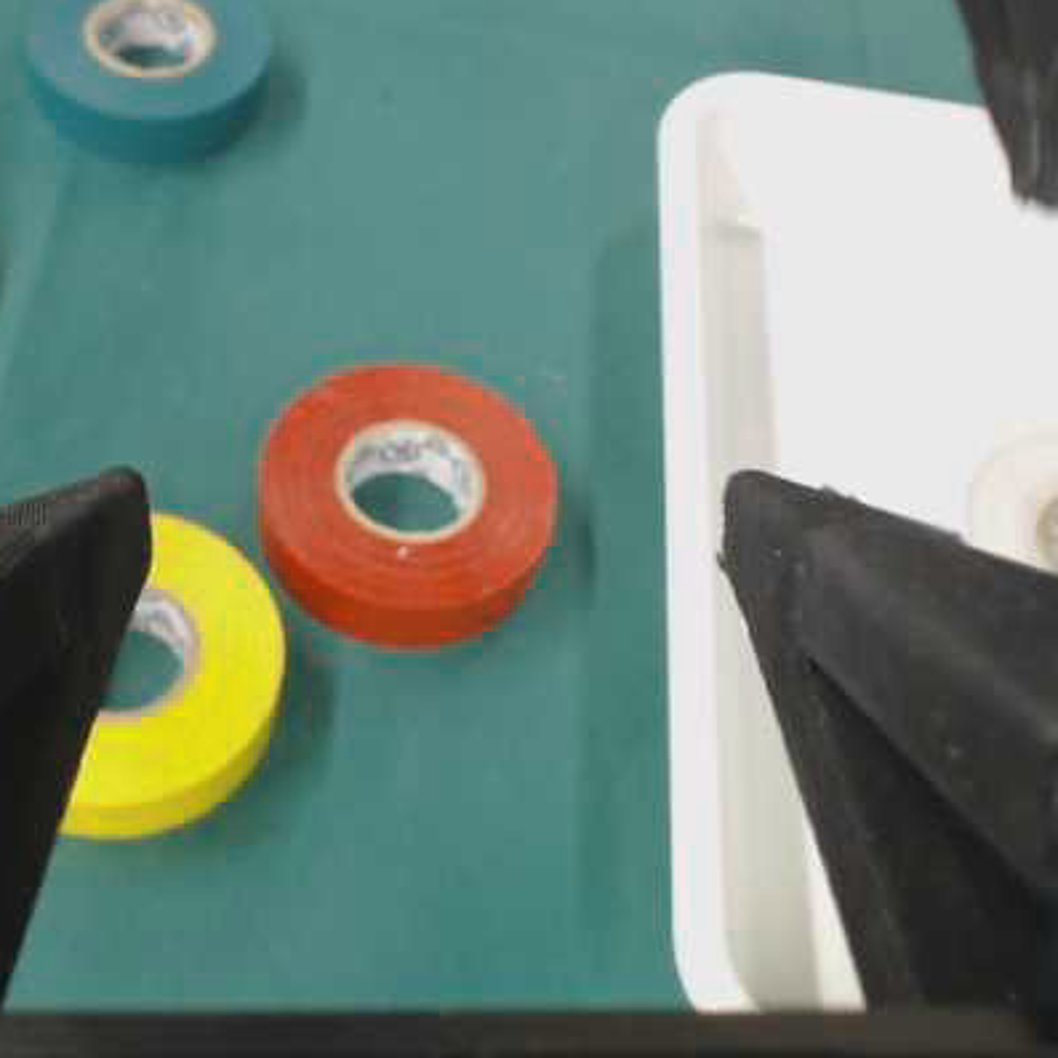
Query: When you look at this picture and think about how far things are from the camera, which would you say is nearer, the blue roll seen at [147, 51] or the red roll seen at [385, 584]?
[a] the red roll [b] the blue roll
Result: a
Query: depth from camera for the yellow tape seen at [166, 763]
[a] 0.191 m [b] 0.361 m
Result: b
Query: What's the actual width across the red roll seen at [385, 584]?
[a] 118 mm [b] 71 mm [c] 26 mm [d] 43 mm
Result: b
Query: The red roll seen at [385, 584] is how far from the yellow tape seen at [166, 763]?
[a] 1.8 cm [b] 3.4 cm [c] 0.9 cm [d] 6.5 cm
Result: d
